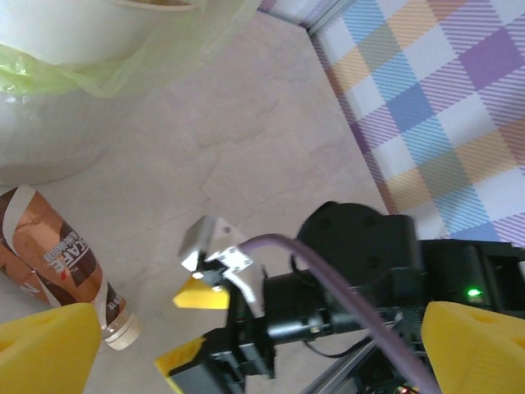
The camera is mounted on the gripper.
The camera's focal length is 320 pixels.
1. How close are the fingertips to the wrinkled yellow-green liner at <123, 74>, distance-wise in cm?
14.6 cm
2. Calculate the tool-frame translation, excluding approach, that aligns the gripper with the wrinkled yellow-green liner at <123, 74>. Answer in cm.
7.2 cm to the left, then 5.7 cm up
